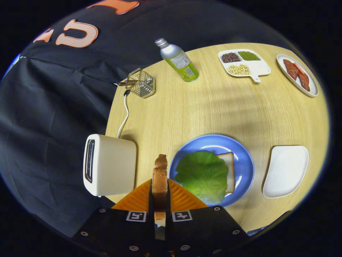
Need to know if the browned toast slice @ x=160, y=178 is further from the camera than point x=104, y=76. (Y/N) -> N
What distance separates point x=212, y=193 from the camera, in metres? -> 0.215 metres
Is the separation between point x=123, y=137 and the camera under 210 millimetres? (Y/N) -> N
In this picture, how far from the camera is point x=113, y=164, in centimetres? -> 30.5 centimetres
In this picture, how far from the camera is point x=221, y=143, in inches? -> 10.0 inches
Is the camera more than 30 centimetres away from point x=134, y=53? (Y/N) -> Y
